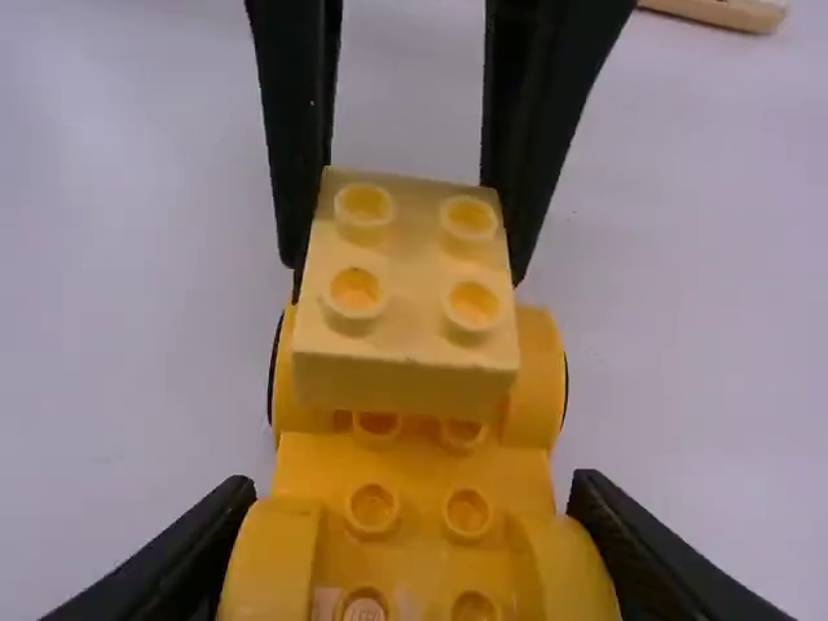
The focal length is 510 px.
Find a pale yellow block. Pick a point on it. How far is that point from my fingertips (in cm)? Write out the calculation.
Where the fingertips would meet: at (419, 502), depth ~ 9.5 cm
Pale yellow block: at (410, 272), depth ~ 7.7 cm
Ahead = object depth - fingertip depth = 7.7 - 9.5 = -1.8 cm
Right of the fingertips ~ -0.1 cm
Down from the fingertips ~ -4.2 cm
Straight-line distance = sqrt(ahead**2 + right**2 + down**2) = sqrt((-1.8)**2 + (-0.1)**2 + (-4.2)**2) = 4.6 cm
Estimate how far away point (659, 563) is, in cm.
6.1
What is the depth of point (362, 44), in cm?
24.7
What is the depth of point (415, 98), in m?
0.222
